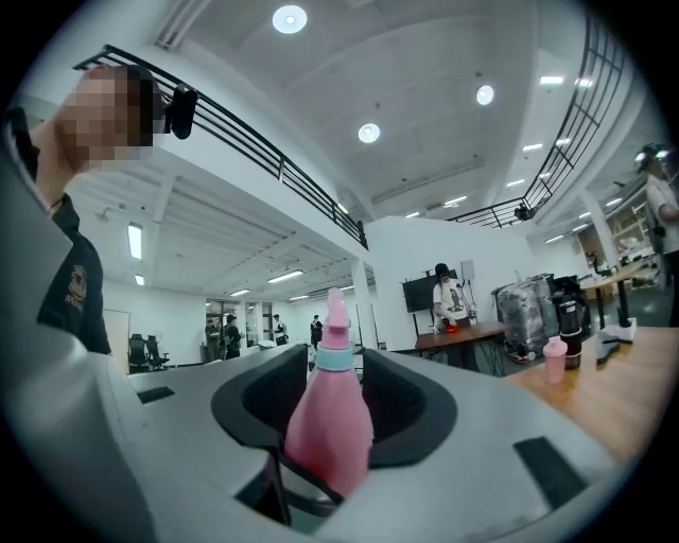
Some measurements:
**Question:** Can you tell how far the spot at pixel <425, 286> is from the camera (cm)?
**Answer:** Roughly 308.3 cm.

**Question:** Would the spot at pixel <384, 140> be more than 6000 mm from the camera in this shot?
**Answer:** No.

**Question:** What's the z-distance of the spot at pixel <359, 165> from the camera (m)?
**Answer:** Roughly 4.123 m.

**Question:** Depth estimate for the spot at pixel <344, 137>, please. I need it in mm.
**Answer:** Roughly 3295 mm.

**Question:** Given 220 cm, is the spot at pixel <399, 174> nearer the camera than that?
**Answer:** No.

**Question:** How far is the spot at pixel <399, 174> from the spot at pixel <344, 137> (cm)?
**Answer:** Roughly 212.1 cm.

